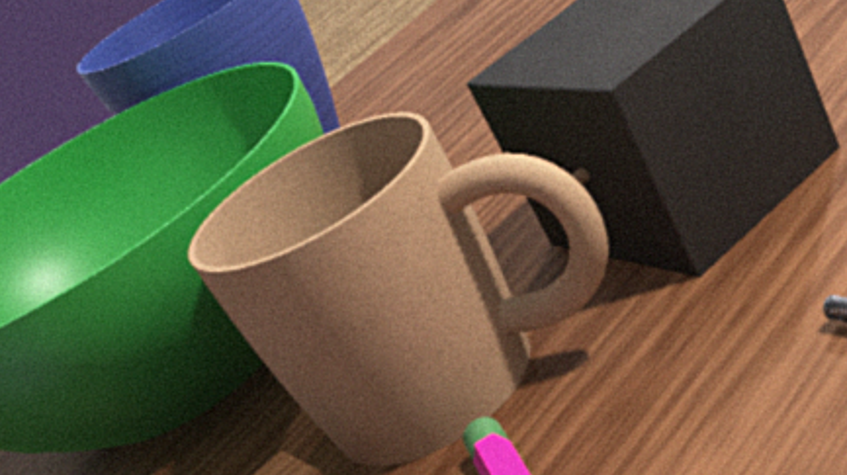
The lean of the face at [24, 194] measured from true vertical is 4°.
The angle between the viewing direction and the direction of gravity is 67°.
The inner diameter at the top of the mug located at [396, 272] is 6.9 centimeters.
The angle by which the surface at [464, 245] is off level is 87°.
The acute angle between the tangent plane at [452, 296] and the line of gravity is 4°.
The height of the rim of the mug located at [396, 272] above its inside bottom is 6.8 centimeters.
